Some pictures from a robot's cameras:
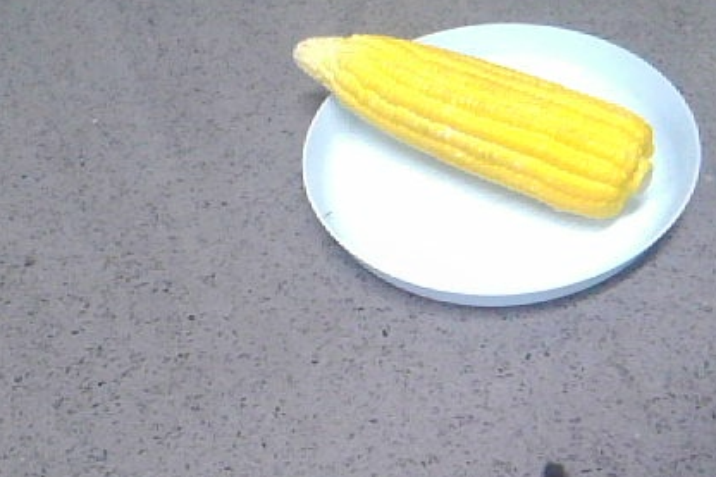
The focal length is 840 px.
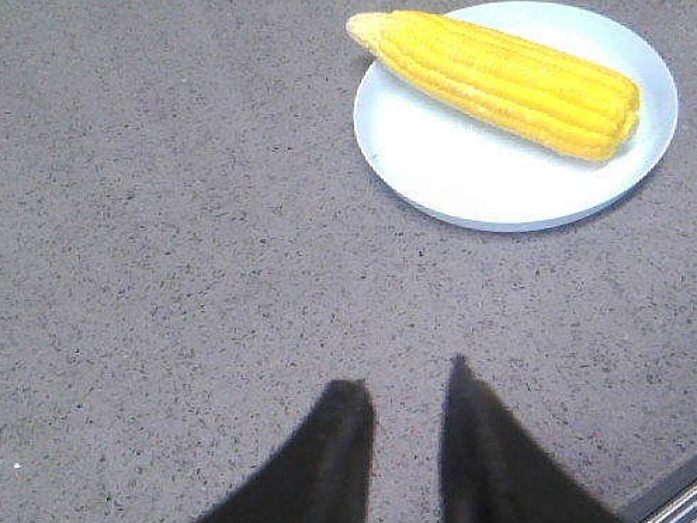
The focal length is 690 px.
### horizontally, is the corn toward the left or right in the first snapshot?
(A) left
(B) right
(B) right

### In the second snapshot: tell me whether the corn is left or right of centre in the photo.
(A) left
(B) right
(B) right

